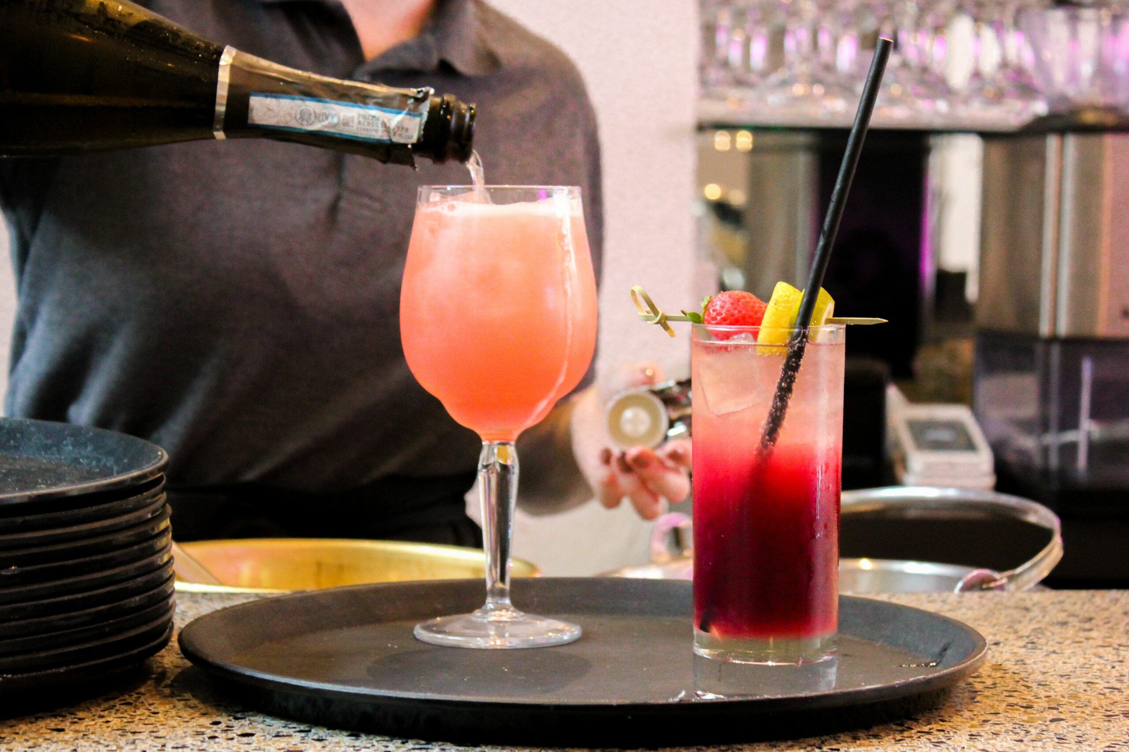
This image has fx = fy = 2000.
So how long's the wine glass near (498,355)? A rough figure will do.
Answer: around 22 cm
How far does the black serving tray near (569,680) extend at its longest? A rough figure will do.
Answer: Maybe 33 cm.
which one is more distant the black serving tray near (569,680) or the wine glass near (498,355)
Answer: I'd go with the wine glass.
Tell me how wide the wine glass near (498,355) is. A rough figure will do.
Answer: Around 9 cm, I'd say.
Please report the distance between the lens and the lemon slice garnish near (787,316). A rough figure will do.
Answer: Roughly 84 cm.
